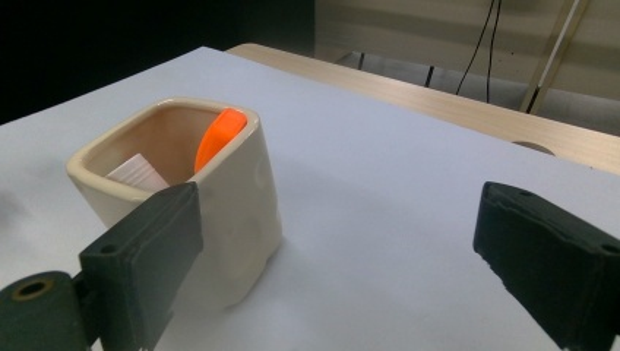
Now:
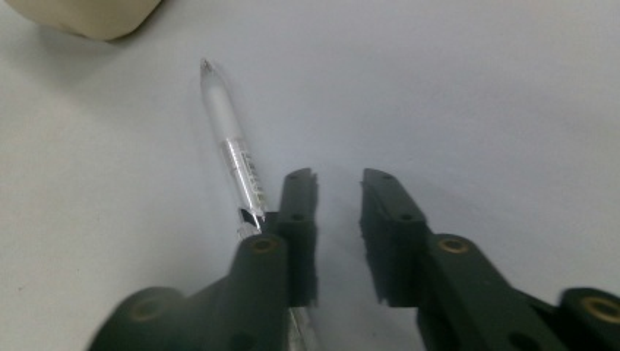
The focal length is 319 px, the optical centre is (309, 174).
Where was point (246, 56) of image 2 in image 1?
[337, 338]
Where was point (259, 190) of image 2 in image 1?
out of view
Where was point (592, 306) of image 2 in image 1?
on the gripper
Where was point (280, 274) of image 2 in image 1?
on the gripper
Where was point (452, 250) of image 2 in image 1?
on the gripper
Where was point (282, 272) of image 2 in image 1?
on the gripper
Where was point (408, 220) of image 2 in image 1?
on the gripper
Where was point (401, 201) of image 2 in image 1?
on the gripper
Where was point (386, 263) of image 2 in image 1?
on the gripper
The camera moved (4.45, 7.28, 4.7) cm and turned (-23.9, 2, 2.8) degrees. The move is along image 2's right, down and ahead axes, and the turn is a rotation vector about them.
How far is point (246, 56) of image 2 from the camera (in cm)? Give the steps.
Match in image 1: (337, 338)
Lens distortion: small
Without the rotation = (337, 338) rotated by (23.9, -2, -2.8) degrees = (327, 191)
Shift in y = 191 − 56 = 135 px
Pixels from centre = 191 − 174 = 17 px
Depth = (focal length × move down − pixels from centre × move ahead) ÷ shift = (319 × 7.28 − 17 × 4.7) ÷ 135 = (2322.32 − 79.9) ÷ 135 = 2242.42 ÷ 135 = 16.6 cm
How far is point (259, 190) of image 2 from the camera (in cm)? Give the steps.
Match in image 1: out of view, so can't triangulate
Depth ≈ 13.1 cm
